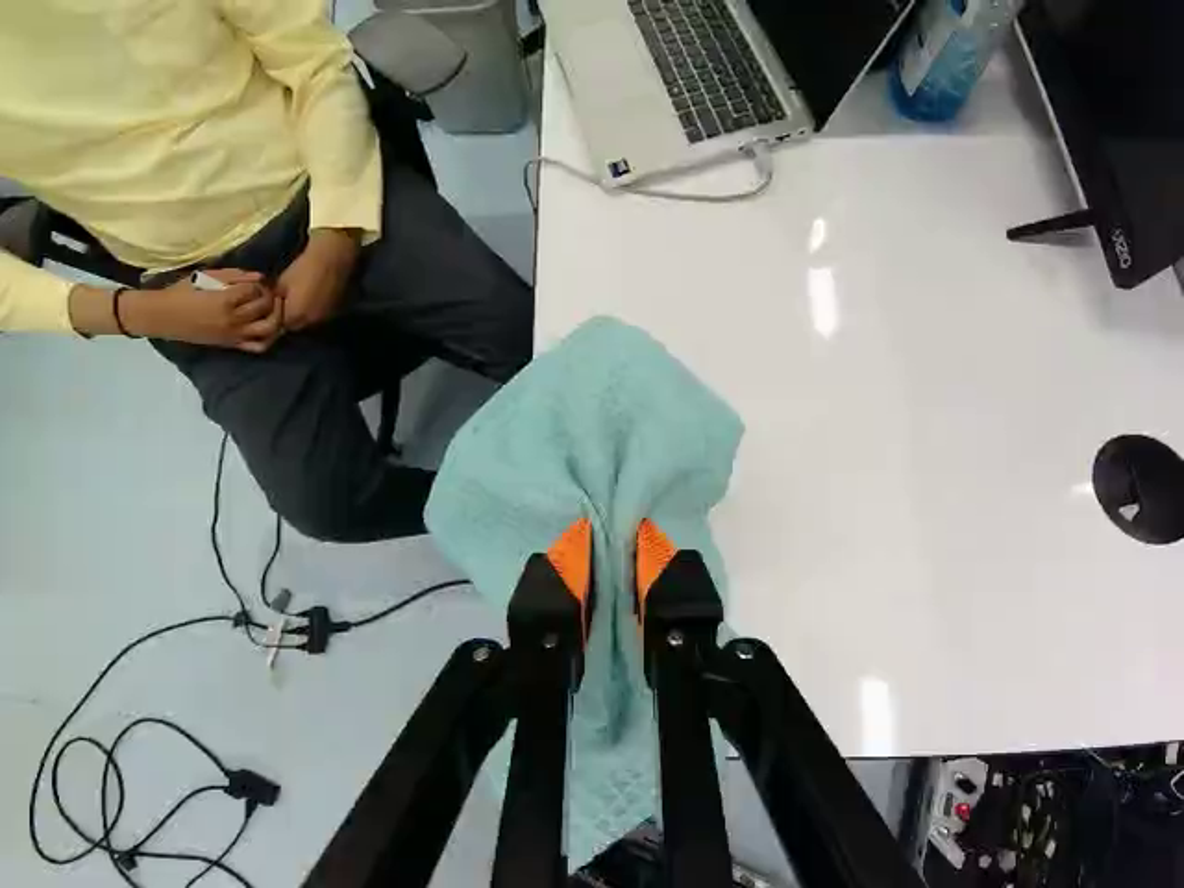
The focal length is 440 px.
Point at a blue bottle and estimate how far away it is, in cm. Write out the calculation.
Pixel: (944, 61)
Edges: (911, 29), (983, 70)
Apparent span = sqrt((983 - 911)**2 + (70 - 29)**2) = 83 px
Physical span ~ 7.7 cm
Depth = focal length * physical span / apparent span = 440 * 7.7 / 83 = 40.8 cm
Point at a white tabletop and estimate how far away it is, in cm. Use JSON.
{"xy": [870, 537], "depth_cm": 34.3}
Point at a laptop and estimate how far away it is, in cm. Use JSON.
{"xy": [696, 84], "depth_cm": 45.2}
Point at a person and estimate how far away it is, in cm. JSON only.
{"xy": [206, 239], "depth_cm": 58.7}
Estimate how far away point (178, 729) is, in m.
1.07
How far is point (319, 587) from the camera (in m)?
1.14
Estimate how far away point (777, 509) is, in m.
0.35
